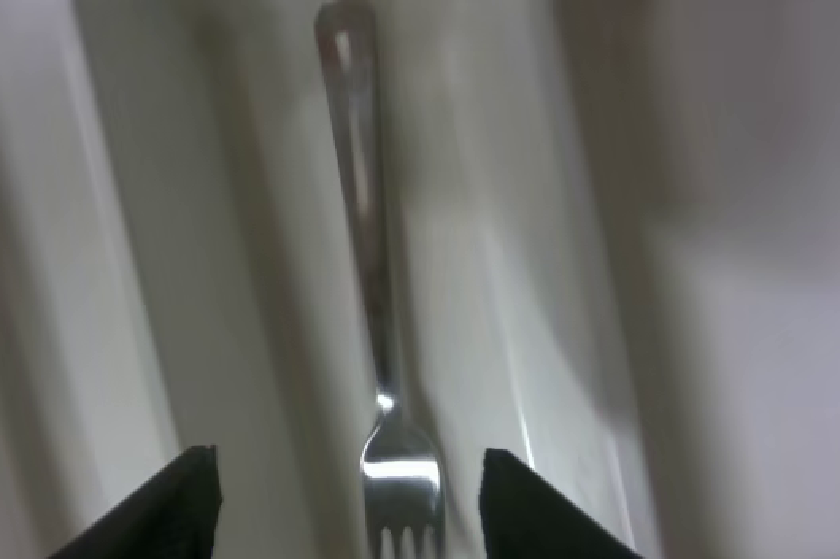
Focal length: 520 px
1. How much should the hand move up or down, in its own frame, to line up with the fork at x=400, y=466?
Down 44 mm
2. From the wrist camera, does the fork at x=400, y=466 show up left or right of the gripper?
right
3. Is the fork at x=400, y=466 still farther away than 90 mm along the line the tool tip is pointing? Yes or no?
No
